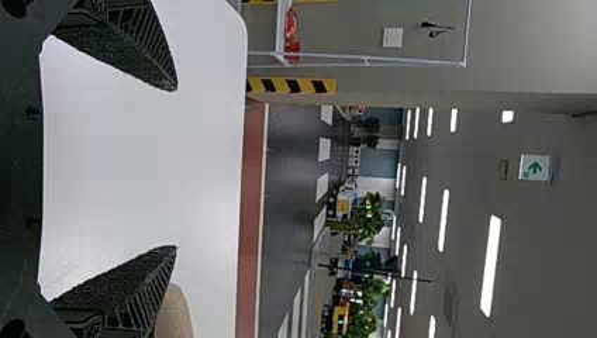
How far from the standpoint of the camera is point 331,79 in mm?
2135

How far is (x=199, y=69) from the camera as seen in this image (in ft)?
1.52

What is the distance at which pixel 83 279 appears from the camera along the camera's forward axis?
294 millimetres

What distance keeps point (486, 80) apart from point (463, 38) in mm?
340

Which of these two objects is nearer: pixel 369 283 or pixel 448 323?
pixel 448 323

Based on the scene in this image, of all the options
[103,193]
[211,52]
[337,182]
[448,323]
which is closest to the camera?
[103,193]

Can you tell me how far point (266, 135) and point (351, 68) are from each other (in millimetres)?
1390

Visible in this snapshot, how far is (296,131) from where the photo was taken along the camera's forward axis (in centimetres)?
453.9

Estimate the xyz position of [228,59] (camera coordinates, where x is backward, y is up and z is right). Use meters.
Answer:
(-0.547, 0.194, -0.126)

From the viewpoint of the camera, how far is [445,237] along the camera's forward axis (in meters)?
5.89

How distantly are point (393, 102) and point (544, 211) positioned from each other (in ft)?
5.88

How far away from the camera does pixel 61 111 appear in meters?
0.26

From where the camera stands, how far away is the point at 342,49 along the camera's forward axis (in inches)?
83.00

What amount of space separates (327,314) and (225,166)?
925.4cm

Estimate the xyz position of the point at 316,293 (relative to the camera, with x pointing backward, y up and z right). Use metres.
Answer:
(-7.572, -3.134, 0.434)

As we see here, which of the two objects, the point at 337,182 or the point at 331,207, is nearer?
the point at 331,207

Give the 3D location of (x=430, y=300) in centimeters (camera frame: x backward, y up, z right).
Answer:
(-649.0, -285.0, 281.7)

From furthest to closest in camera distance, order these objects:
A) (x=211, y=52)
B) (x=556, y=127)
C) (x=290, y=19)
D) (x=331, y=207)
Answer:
(x=331, y=207), (x=556, y=127), (x=290, y=19), (x=211, y=52)

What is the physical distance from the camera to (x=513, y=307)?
10.452ft

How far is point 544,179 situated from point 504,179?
0.99 metres

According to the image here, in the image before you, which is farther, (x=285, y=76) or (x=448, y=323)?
(x=448, y=323)

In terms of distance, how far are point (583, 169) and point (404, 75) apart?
5.412ft

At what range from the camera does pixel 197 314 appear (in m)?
0.51
